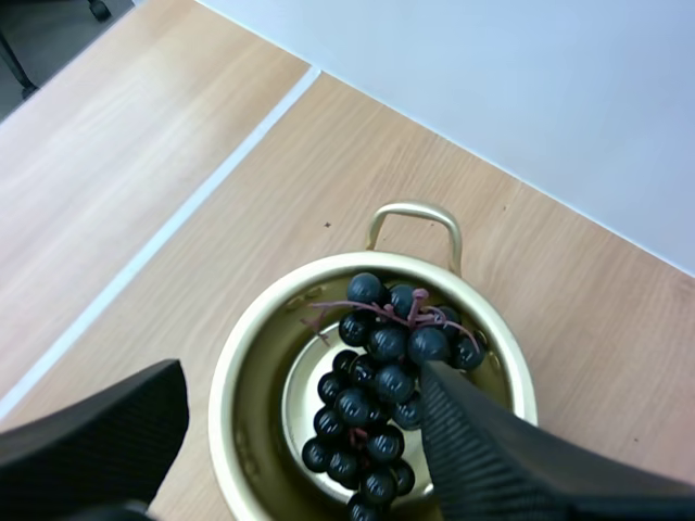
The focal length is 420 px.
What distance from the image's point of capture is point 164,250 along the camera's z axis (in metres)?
0.34

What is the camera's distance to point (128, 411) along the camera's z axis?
88 millimetres

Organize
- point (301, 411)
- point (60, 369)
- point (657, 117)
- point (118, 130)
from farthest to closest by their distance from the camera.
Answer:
point (118, 130), point (60, 369), point (301, 411), point (657, 117)

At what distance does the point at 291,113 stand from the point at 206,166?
0.09 meters

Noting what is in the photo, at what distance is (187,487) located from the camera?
27.4 cm

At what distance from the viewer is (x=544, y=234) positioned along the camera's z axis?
306mm

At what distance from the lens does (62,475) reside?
0.223 feet

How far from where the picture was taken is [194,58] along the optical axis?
40.2 centimetres

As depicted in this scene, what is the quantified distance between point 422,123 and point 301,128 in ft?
0.34

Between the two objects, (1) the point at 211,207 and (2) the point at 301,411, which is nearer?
(2) the point at 301,411

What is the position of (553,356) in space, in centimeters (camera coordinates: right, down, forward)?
(13.5, 6.1, 27.8)

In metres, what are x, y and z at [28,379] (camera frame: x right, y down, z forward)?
(-0.240, 0.086, 0.311)

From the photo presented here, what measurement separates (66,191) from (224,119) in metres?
0.15

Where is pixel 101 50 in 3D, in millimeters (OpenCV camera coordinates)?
(-251, -216, 419)

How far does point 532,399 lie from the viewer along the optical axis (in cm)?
20.3

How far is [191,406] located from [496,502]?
26.6 cm

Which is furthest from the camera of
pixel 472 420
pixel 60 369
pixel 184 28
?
pixel 184 28

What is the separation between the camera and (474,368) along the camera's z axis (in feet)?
0.73

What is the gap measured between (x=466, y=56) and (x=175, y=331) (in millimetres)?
275

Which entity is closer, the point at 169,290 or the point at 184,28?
the point at 169,290

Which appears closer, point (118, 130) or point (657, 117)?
point (657, 117)

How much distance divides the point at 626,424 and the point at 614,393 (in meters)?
0.02

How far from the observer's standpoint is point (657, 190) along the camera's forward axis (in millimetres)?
246
